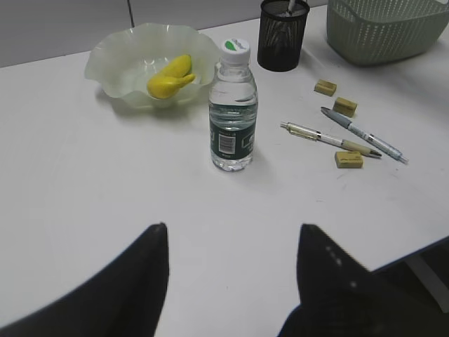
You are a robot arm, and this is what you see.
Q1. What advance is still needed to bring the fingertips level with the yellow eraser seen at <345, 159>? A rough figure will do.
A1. 34 centimetres

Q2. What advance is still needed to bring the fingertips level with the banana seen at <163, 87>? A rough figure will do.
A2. 38 centimetres

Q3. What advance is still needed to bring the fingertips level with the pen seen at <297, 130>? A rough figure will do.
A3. 39 centimetres

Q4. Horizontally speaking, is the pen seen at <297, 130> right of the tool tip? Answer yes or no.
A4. yes

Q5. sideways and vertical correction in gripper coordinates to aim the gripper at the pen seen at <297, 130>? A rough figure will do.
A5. right by 10 centimetres; down by 7 centimetres

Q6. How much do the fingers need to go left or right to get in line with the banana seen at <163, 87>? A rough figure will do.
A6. left by 9 centimetres

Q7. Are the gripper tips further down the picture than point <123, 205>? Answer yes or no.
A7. yes

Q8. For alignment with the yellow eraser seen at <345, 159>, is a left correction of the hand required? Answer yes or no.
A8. no

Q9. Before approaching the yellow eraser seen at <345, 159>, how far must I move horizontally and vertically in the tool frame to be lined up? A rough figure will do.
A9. right by 16 centimetres; down by 10 centimetres

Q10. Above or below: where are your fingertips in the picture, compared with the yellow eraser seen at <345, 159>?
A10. below

